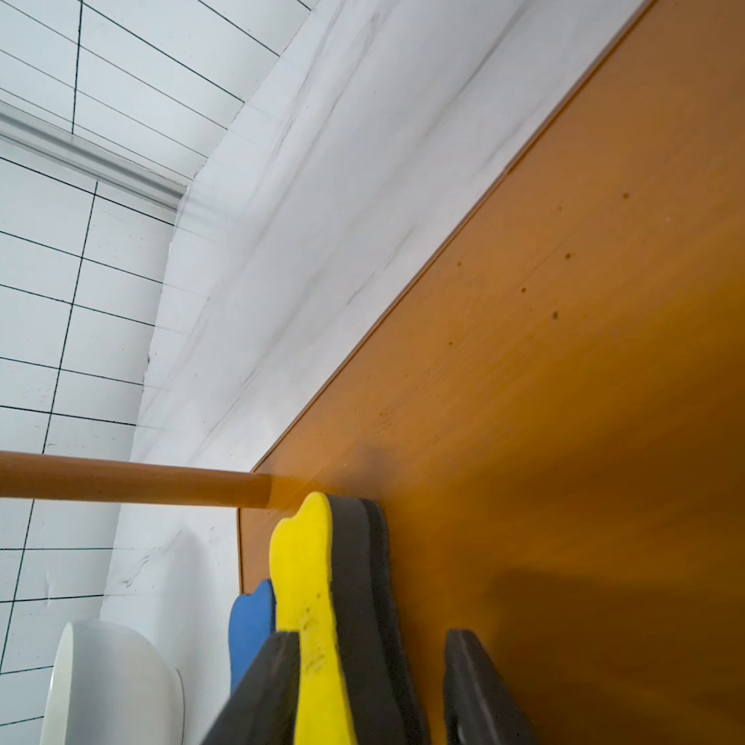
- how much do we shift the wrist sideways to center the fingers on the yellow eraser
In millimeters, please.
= 10 left
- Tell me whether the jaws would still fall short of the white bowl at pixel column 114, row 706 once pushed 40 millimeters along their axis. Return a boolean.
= true
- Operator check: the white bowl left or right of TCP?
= left
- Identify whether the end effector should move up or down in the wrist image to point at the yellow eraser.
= down
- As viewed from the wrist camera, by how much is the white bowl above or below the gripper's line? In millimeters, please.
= 152 down
